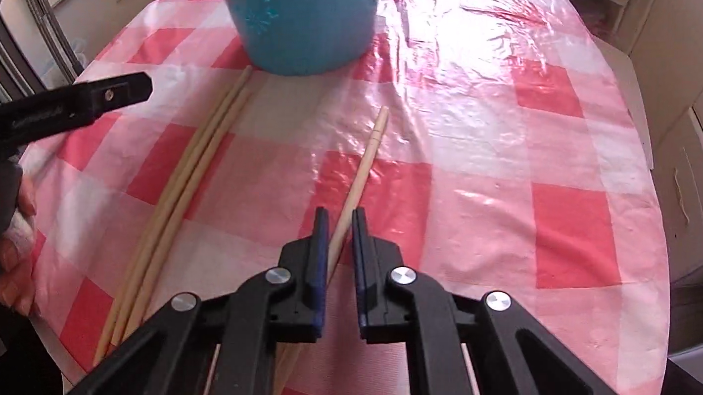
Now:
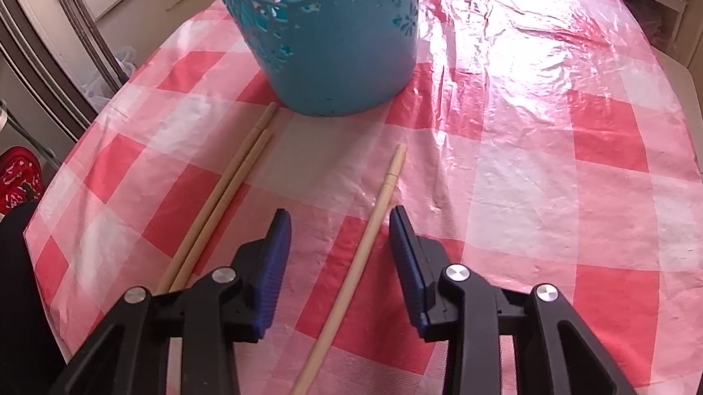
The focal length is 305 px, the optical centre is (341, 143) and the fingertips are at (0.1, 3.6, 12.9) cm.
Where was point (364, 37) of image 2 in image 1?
[339, 3]
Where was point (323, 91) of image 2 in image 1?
[299, 50]
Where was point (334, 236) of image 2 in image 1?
[319, 168]
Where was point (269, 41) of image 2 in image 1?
[257, 4]
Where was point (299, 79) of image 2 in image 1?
[278, 41]
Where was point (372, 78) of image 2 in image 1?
[341, 41]
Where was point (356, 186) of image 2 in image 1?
[333, 127]
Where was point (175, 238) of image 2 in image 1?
[159, 187]
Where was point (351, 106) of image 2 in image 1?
[323, 65]
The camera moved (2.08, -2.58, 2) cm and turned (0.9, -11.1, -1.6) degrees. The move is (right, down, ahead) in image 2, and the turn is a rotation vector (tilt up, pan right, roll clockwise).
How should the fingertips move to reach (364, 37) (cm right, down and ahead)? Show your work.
In image 1: (339, 3)
Lens distortion: small
With the camera's turn undone = (339, 3) rotated by (-0.9, 11.1, 1.6) degrees = (402, 7)
Shift in x = 402 - 364 = 38 px
Pixels from centre = 402 - 341 = 61 px
Depth = (focal length * move right - pixels from centre * move ahead) / shift = (305 * 2.08 - 61 * 2) / 38 = (634.4 - 122) / 38 = 512.4 / 38 = 13.5 cm
Right of the camera ~ 1.1 cm
Down from the camera ~ -4.9 cm
Offset = (right, down, depth) - fingertips = (1.1, -4.9, 13.5) - (0.1, 3.6, 12.9) = (1.0, -8.5, 0.6) cm
Would closing now pinch that exact spot? no
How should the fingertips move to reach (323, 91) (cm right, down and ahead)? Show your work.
In image 1: (299, 50)
Lens distortion: small
With the camera's turn undone = (299, 50) rotated by (-0.9, 11.1, 1.6) degrees = (361, 56)
Shift in x = 361 - 323 = 38 px
Pixels from centre = 361 - 341 = 20 px
Depth = (focal length * move right - pixels from centre * move ahead) / shift = (305 * 2.08 - 20 * 2) / 38 = (634.4 - 40) / 38 = 594.4 / 38 = 15.6 cm
Right of the camera = (x - centre x) * depth / focal length = (323 - 341) * 15.6 / 305 = -0.9 cm
Down from the camera = (y - centre y) * depth / focal length = (91 - 143) * 15.6 / 305 = -2.7 cm
Offset = (right, down, depth) - fingertips = (-0.9, -2.7, 15.6) - (0.1, 3.6, 12.9) = (-1.0, -6.3, 2.7) cm
Would closing now pinch that exact spot? no
